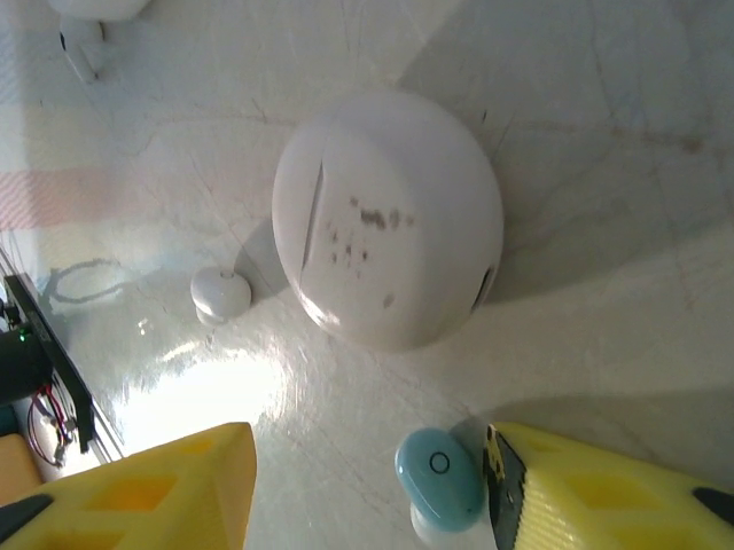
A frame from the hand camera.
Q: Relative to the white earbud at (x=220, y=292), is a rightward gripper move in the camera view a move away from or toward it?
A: away from
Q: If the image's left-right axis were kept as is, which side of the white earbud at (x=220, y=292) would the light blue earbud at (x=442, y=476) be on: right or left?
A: right
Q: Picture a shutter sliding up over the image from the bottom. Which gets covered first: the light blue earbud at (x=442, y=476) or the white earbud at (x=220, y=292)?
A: the light blue earbud
